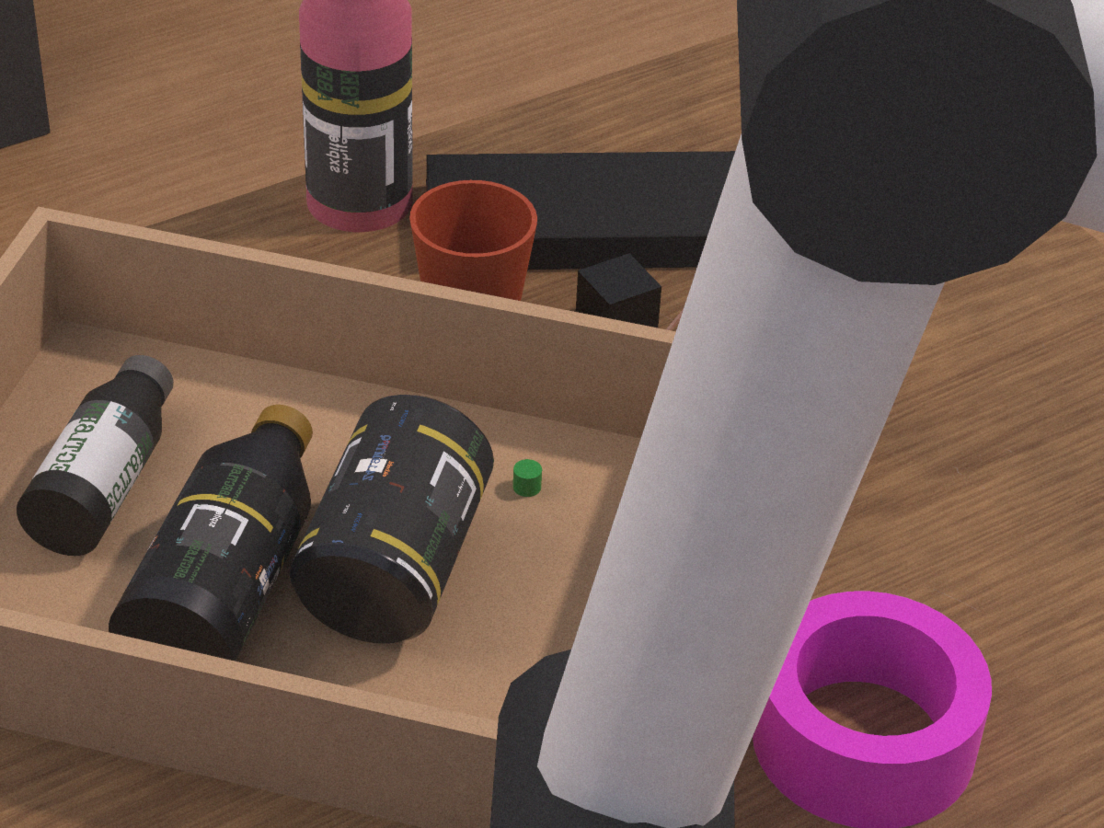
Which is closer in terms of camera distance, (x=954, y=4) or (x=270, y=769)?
(x=954, y=4)

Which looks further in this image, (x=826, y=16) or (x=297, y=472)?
(x=297, y=472)

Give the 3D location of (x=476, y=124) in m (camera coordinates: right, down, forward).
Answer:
(-0.050, -0.189, 1.501)

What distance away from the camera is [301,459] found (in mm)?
1252

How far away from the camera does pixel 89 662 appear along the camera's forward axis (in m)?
1.06

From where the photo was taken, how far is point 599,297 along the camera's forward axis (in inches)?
51.95

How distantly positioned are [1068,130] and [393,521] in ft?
1.88

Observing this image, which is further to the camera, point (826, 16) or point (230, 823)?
point (230, 823)

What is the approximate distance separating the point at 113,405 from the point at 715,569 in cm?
55.8

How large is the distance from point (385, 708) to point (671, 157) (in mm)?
525

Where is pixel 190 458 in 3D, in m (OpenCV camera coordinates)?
(-0.196, 0.024, 1.249)

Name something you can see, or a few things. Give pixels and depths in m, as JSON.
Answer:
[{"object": "cap", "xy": [527, 477], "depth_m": 1.228}]

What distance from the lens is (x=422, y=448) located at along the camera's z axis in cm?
114.5

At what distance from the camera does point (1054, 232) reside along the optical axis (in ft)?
4.71

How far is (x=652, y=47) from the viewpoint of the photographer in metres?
2.74

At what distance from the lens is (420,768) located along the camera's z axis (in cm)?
104.4

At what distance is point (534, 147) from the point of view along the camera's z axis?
148.4cm

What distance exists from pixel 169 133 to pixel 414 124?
27.5 centimetres
